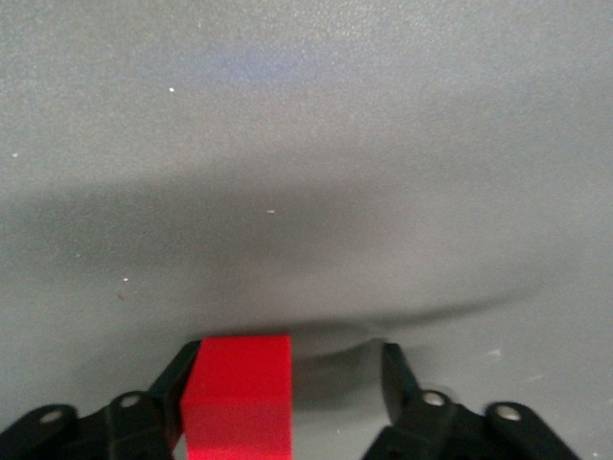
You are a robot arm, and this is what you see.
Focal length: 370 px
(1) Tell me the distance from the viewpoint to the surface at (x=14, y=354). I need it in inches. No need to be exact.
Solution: The surface at (x=14, y=354) sits about 5 inches away.
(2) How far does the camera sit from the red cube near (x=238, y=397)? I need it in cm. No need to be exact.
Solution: Its depth is about 12 centimeters.
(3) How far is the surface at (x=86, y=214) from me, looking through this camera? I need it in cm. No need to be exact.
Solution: It's about 13 centimeters away.
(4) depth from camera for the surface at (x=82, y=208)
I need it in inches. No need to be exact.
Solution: The depth is 5 inches.
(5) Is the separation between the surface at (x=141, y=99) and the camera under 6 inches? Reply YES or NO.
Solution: YES
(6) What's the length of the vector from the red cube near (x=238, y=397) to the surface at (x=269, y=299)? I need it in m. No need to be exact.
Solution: Straight line: 0.04 meters.
